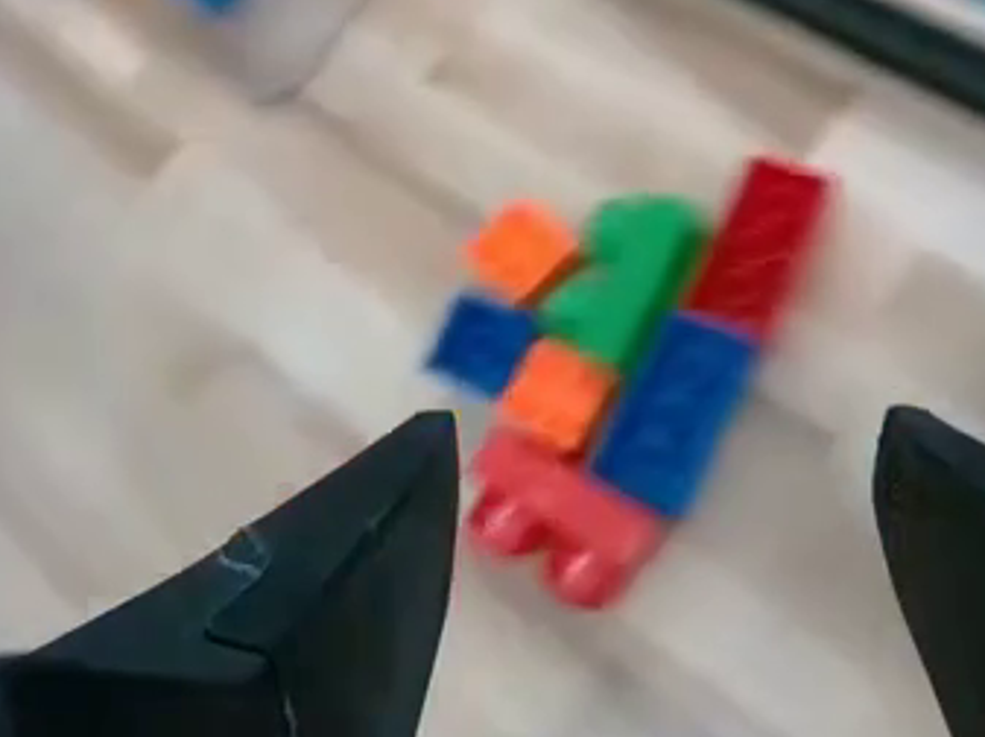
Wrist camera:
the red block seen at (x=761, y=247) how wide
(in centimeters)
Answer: About 3 cm
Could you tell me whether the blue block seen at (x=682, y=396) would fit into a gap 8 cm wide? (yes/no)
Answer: Yes
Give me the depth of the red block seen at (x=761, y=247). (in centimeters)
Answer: About 33 cm
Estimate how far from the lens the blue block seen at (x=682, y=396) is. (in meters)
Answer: About 0.32 m
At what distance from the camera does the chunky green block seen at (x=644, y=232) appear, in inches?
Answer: About 13 in
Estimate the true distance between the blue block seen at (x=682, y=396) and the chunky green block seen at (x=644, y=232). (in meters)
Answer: About 0.06 m
